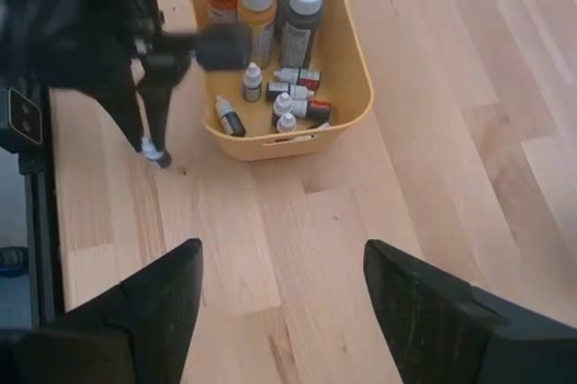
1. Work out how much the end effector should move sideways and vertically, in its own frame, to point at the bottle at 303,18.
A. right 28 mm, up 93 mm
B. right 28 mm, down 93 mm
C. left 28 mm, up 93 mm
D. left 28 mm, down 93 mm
A
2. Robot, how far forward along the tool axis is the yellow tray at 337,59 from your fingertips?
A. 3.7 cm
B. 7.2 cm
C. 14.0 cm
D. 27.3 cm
D
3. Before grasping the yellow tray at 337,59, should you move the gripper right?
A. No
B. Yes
B
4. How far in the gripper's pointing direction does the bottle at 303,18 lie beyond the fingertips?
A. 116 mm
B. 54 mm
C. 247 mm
C
